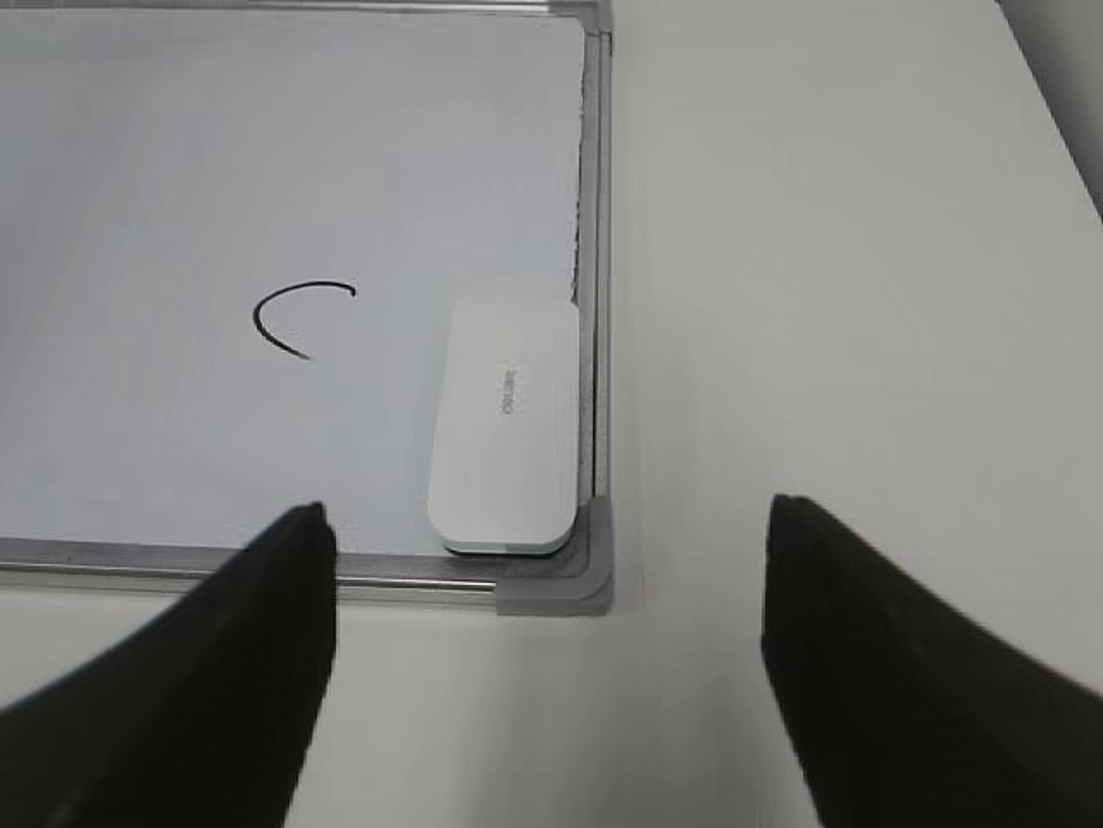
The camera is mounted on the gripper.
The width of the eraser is 66mm.
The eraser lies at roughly 383mm from the camera.
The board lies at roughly 495mm from the camera.
